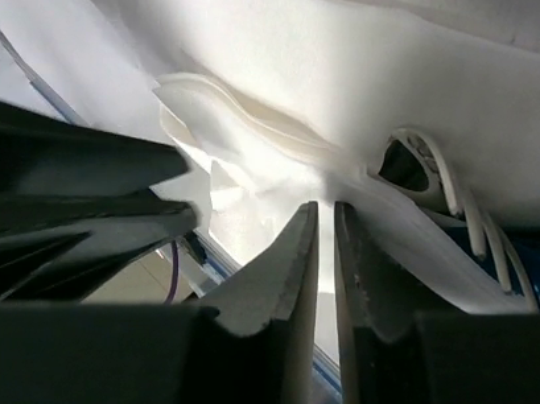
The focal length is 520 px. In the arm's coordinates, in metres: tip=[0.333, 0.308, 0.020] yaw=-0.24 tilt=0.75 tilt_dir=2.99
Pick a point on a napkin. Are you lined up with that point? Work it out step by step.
Napkin: at (435, 83)
Spot straight below the gripper: (339, 202)
Gap right in the image: about 0.021 m
Gap up in the image: about 0.063 m
Image right, in the arm's axes = (cos(yaw), sin(yaw)) = (cos(-0.24), sin(-0.24)) = (0.971, -0.238)
Image up, in the arm's axes = (-sin(yaw), cos(yaw)) = (0.238, 0.971)
Move = gap right * image right + gap up * image up = 0.021 * (0.971, -0.238) + 0.063 * (0.238, 0.971) = (0.035, 0.056) m
New position = tip + move = (0.333, 0.308) + (0.035, 0.056) = (0.368, 0.364) m
Length of the move = sqrt(0.035^2 + 0.056^2) = 0.066 m
Lined up (within 0.02 m)? 0.066 >= 0.02, so no
